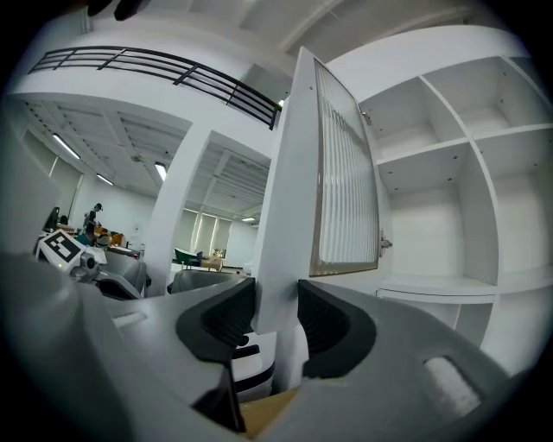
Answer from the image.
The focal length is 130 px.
<question>Which one's further back, the spot at (327, 224) or the spot at (365, 268)?</question>
<answer>The spot at (365, 268).</answer>
<question>Of the spot at (155, 221) and the white cabinet door seen at (338, 172), which has the smaller depth?</question>
<answer>The white cabinet door seen at (338, 172).</answer>
<question>Next, the distance between the white cabinet door seen at (338, 172) and the spot at (327, 224).</question>
<answer>7.1 cm.</answer>
<question>Answer this for the image: the spot at (344, 173) closer to the camera than the spot at (257, 177)? Yes or no?</question>
<answer>Yes.</answer>
<question>Tell me which of the spot at (269, 143) and the spot at (275, 110) sits nearer to the lens.</question>
<answer>The spot at (269, 143).</answer>
